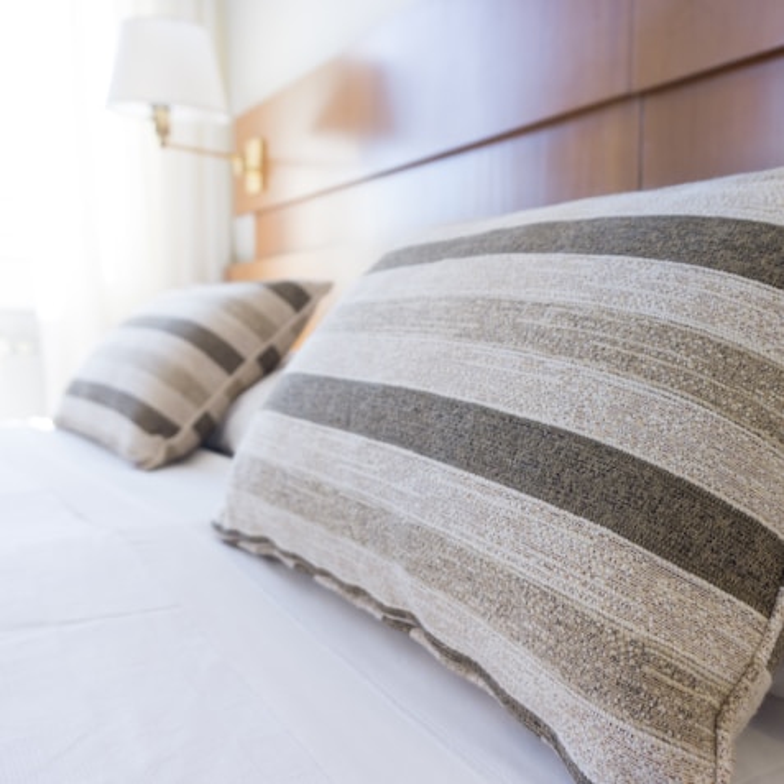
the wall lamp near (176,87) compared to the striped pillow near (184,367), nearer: striped pillow
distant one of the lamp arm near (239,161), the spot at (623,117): lamp arm near (239,161)
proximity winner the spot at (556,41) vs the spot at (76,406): spot at (556,41)
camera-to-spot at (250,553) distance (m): 1.33
